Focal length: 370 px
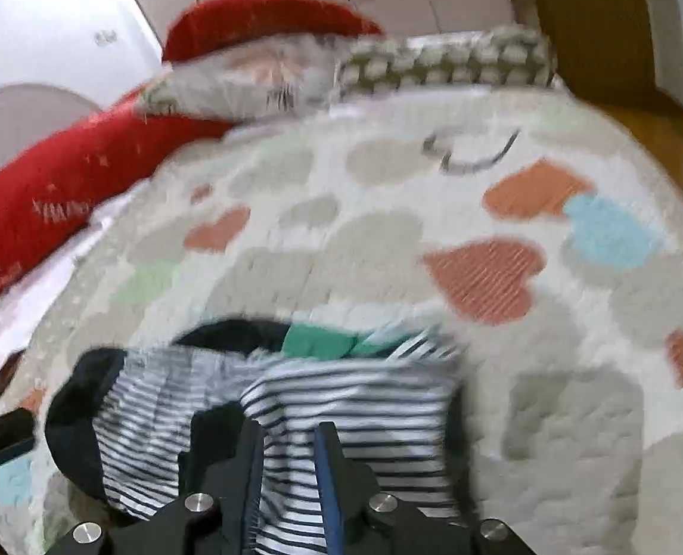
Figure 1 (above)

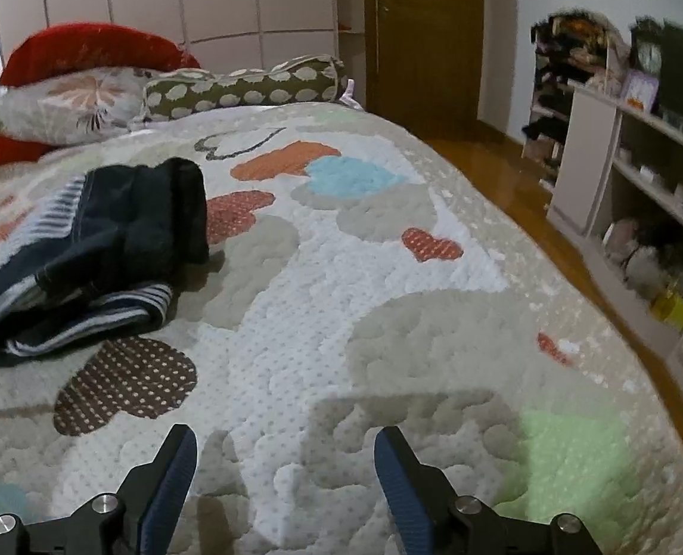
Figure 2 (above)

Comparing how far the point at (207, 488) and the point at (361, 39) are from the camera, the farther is the point at (361, 39).
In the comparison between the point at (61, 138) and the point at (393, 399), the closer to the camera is the point at (393, 399).
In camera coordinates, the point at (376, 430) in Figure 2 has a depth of 14.1 centimetres.
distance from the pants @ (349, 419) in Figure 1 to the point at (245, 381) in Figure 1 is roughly 8.8 centimetres
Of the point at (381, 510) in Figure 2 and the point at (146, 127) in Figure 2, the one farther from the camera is the point at (146, 127) in Figure 2.
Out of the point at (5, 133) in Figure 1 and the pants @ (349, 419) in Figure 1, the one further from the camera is the point at (5, 133) in Figure 1.
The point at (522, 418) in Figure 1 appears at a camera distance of 17.1 centimetres.
